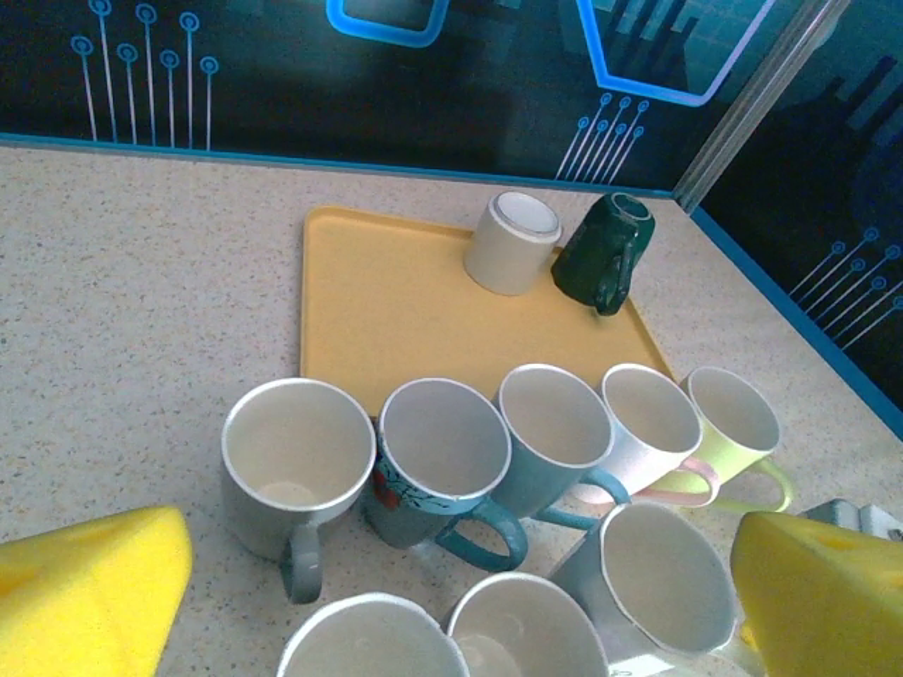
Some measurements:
Input: Placing a thin print of this photo face up on a lightbox and looking down, which side would the lime-green mug appear on: left or right?
Output: right
Input: Which way should I slide the crop box to centre the lime-green mug, right or left?
Output: right
